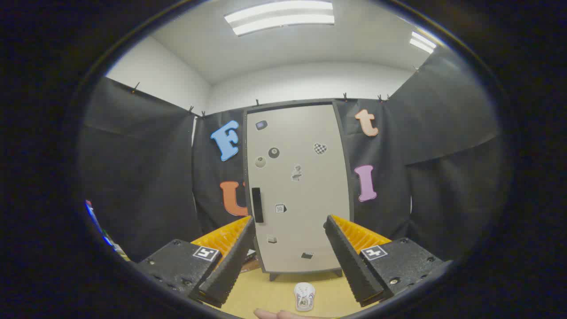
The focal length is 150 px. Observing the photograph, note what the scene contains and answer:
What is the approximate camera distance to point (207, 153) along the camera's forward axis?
1.19 meters

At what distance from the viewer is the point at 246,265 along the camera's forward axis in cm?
63.1

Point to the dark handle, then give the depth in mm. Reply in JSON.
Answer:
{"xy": [257, 204], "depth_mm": 490}

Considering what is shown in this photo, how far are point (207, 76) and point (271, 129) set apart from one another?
2.61m

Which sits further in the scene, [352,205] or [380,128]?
[380,128]

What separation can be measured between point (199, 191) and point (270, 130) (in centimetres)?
105.5

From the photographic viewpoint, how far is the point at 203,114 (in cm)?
128.8

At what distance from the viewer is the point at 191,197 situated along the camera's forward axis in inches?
41.95

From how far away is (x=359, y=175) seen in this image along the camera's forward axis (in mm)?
995

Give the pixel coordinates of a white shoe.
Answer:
(304, 296)

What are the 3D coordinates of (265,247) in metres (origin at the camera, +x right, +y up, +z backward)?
(-0.087, -0.369, -0.483)

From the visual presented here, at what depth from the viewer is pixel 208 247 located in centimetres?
7.9

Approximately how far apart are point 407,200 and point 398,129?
0.72 metres

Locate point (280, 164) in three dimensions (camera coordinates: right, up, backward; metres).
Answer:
(-0.027, 0.003, -0.513)

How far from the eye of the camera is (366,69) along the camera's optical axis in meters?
1.45

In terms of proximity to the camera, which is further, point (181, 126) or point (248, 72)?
point (248, 72)

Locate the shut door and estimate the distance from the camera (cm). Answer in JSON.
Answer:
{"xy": [306, 195], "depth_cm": 48.8}

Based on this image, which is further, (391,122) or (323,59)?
(323,59)

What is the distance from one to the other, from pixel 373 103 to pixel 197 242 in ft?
4.90

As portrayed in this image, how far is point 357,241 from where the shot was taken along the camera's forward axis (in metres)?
0.09
